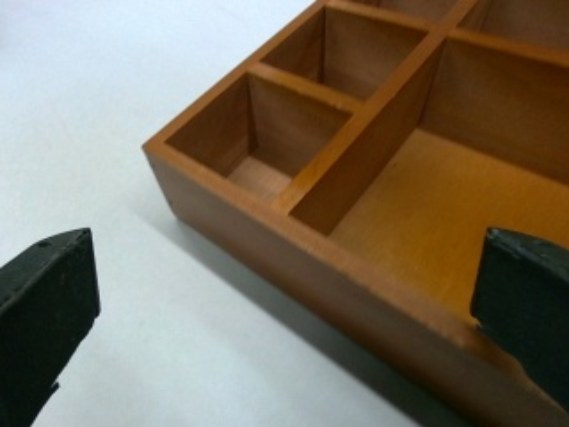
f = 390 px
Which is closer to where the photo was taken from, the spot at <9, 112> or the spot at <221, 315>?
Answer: the spot at <221, 315>
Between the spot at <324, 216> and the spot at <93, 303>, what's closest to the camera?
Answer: the spot at <93, 303>
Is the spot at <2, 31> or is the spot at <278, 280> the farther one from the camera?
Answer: the spot at <2, 31>
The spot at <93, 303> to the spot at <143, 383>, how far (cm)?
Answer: 7.9 cm
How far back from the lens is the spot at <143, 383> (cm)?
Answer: 14.7 cm
